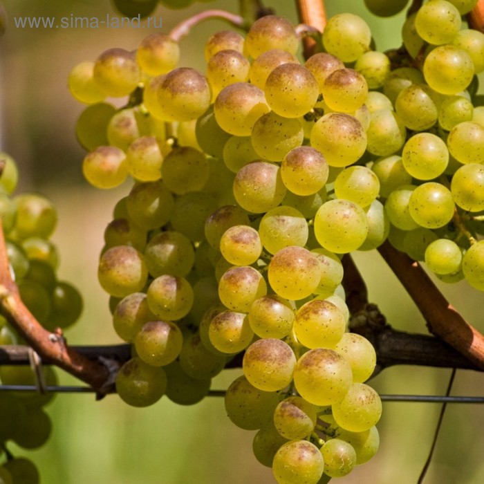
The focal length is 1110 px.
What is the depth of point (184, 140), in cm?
33.9
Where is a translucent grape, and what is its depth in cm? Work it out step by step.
Location: (322, 376)
Opposite edges: (296, 366), (350, 387)
Size in pixels = sqrt((350 - 296)^2 + (387 - 366)^2) = 58 px
Physical size: about 1.4 cm
Distance = focal length * physical size / size in pixels = 1110 * 1.4 / 58 = 26.8 cm
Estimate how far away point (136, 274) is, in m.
0.322
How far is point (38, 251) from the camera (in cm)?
39.0
